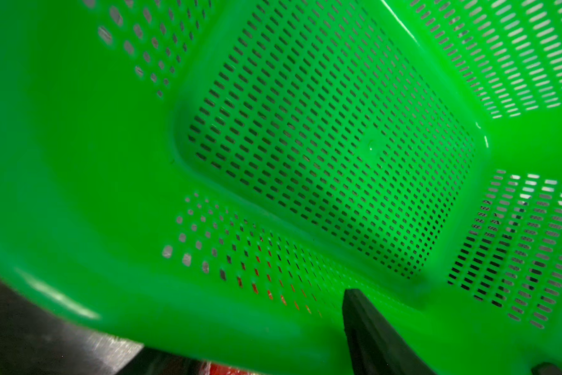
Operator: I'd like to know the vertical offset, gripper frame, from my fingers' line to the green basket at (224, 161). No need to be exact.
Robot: up: 39 mm
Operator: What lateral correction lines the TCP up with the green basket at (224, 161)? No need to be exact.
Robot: left: 31 mm
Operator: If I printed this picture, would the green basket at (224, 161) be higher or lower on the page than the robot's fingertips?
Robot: higher
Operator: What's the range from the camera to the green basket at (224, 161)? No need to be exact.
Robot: 137 mm
